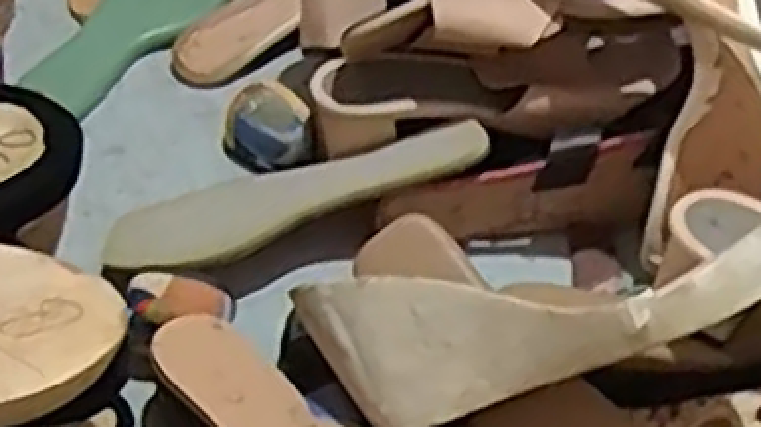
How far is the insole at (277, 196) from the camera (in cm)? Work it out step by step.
Opposite edges: (101, 261), (489, 143)
Real size: about 25.3 cm
Apparent size = sqrt((489 - 101)^2 + (261 - 143)^2) = 406 px
Focal length: about 1150 px
Depth = focal length * real size / apparent size = 1150 * 25.3 / 406 = 71.7 cm
